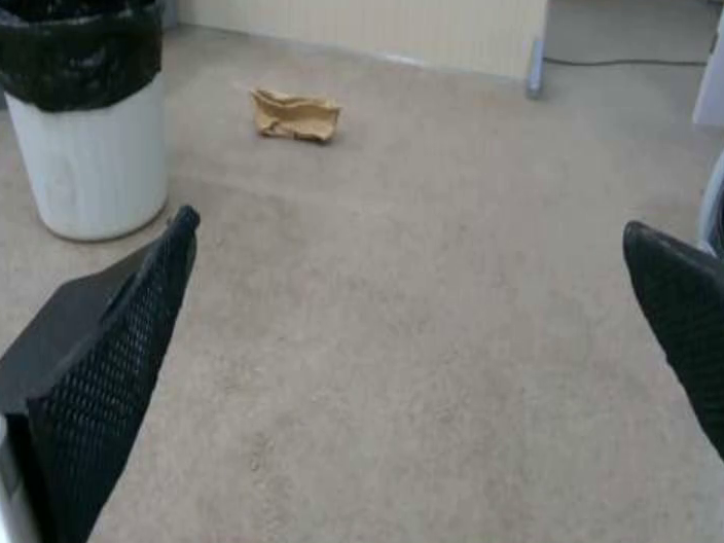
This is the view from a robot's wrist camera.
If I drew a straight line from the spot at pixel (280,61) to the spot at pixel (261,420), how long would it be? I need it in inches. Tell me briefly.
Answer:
44.8 in or so.
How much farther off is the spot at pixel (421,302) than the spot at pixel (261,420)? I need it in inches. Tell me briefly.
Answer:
It's 6.6 in deeper.
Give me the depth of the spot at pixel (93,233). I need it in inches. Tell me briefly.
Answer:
Maybe 30.3 in.
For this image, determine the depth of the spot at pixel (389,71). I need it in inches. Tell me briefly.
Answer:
Looks like 60.4 in.
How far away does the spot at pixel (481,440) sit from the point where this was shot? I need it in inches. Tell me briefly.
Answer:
21.8 in or so.
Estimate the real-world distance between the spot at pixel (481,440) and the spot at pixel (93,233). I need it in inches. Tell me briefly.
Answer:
About 24.0 in.
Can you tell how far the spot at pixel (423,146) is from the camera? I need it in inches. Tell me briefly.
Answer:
About 44.8 in.
